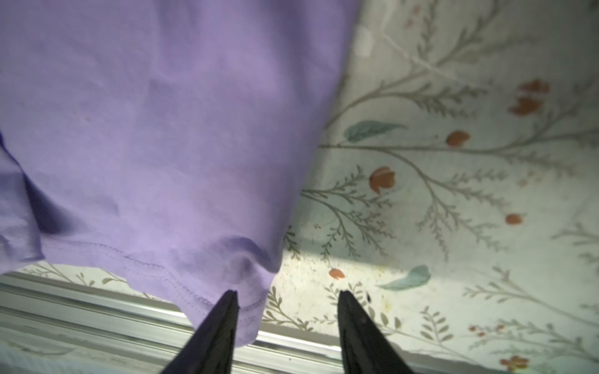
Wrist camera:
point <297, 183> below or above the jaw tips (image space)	Above
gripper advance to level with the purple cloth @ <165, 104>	2.3 centimeters
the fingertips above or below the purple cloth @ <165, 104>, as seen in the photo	Below
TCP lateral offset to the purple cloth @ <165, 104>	Left by 4.6 centimeters
